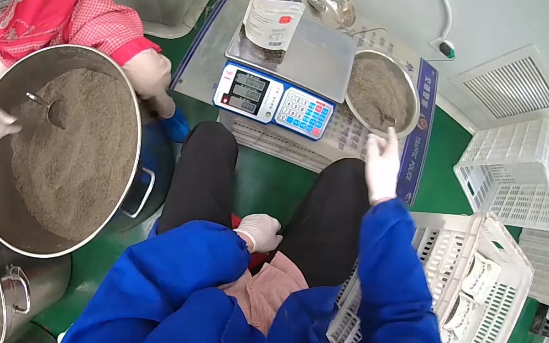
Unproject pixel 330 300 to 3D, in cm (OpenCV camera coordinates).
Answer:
(12.4, 26.3, 53.0)

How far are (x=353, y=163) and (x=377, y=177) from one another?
0.156 m

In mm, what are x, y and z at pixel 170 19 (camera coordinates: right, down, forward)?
(-385, -627, 956)

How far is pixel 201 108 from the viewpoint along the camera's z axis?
1164mm

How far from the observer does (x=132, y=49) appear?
54.1 centimetres

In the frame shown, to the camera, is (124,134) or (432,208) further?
(432,208)

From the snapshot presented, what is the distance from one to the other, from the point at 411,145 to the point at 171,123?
0.818 meters

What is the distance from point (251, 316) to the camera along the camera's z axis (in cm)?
39.4

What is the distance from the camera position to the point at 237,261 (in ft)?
1.473

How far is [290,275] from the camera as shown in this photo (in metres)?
0.510

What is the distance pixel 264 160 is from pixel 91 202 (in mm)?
640

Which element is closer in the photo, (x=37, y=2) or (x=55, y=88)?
(x=37, y=2)

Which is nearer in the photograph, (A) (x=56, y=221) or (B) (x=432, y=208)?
(A) (x=56, y=221)

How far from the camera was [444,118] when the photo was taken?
4.449 feet

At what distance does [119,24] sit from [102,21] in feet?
0.168

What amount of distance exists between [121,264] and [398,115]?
0.760 meters

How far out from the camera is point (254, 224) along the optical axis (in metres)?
0.550

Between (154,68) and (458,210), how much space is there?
1.601 m

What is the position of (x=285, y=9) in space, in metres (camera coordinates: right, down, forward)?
(0.030, -0.284, 0.435)

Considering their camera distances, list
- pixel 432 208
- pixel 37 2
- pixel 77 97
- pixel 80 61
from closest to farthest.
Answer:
1. pixel 37 2
2. pixel 80 61
3. pixel 77 97
4. pixel 432 208

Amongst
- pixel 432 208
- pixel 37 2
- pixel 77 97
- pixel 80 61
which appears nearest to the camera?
pixel 37 2

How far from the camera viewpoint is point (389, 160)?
1.669ft

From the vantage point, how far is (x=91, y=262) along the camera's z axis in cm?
86.8
